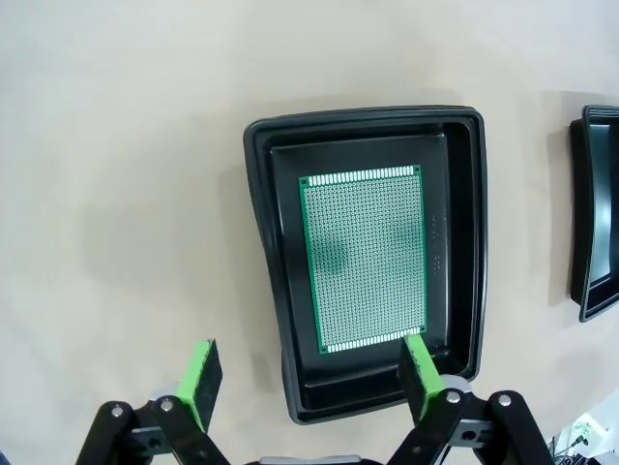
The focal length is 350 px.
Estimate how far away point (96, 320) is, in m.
0.20
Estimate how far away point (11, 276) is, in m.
0.19
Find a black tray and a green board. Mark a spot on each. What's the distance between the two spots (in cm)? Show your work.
Black tray: at (590, 227), depth ≈ 22.5 cm
Green board: at (362, 215), depth ≈ 21.7 cm
Offset in the image plane ≈ 20.2 cm
Depth offset = 22.5 - 21.7 = 0.8 cm
Distance = √(offset in the image plane² + depth offset²) = √(20.2² + 0.8²) = 20.2 cm
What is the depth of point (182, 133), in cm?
19.1
